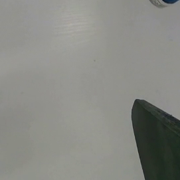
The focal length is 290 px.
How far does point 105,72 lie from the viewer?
0.478 metres

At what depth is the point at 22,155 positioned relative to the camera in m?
0.405

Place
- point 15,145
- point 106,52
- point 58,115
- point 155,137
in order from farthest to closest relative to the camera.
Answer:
point 106,52, point 58,115, point 15,145, point 155,137

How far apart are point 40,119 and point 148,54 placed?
23.4 centimetres

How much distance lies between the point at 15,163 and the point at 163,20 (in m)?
0.365

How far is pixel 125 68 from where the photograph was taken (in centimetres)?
50.0

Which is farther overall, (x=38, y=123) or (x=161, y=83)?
(x=161, y=83)

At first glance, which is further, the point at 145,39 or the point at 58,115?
the point at 145,39

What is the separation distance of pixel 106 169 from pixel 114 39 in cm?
21.5

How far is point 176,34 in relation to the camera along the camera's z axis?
22.32 inches

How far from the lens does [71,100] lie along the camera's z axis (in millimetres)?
445

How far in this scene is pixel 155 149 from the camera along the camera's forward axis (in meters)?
0.119

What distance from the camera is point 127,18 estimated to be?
50.0cm

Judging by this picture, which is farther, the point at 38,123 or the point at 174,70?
the point at 174,70

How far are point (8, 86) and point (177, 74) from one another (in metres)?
0.333

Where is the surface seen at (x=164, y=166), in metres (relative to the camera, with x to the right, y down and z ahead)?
(0.026, 0.027, 0.109)

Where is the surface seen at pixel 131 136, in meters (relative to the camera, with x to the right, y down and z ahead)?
(0.070, 0.079, 0.511)

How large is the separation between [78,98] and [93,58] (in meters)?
0.068

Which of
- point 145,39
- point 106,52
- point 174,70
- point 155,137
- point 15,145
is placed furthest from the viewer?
point 174,70

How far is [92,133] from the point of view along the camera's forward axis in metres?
0.468

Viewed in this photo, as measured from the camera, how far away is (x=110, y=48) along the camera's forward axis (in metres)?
0.483

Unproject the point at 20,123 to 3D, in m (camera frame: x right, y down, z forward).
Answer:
(-0.098, 0.048, 0.402)

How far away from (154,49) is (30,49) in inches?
9.45
